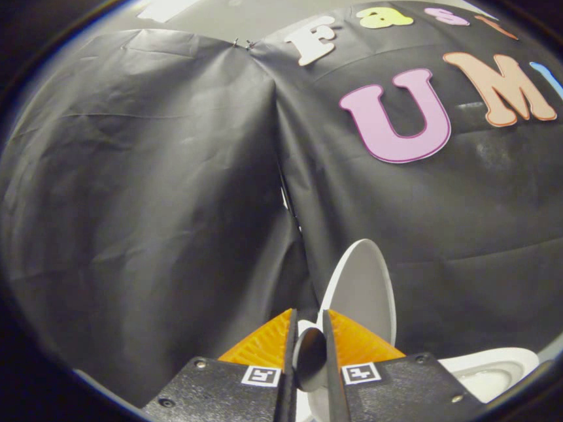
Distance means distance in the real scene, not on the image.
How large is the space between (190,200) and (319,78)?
2.019ft

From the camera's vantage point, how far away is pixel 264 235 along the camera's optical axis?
527mm

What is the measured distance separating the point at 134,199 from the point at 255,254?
320 millimetres

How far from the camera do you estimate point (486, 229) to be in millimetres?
321

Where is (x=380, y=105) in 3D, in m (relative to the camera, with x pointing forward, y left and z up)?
(0.473, -0.265, 0.348)

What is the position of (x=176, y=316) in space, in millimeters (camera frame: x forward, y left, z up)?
(318, 212, -226)

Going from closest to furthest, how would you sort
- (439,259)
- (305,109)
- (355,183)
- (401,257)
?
(439,259), (401,257), (355,183), (305,109)

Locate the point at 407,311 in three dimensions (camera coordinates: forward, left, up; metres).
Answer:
(0.452, -0.346, -0.333)

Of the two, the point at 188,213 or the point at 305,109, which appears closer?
the point at 188,213

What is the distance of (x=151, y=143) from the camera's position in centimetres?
44.9

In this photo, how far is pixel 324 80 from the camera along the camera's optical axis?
578mm

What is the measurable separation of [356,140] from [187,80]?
0.656m

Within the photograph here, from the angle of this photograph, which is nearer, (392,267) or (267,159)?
(392,267)

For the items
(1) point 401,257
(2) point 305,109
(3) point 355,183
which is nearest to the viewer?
(1) point 401,257

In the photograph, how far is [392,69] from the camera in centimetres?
42.3

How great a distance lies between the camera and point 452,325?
0.353 meters

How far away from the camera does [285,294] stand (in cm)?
49.1

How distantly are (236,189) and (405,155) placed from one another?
17.15 inches

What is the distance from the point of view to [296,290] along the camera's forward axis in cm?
52.1

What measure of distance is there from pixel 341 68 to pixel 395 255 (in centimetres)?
70.7

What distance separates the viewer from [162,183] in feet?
1.354

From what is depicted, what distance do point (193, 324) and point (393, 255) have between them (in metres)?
0.512
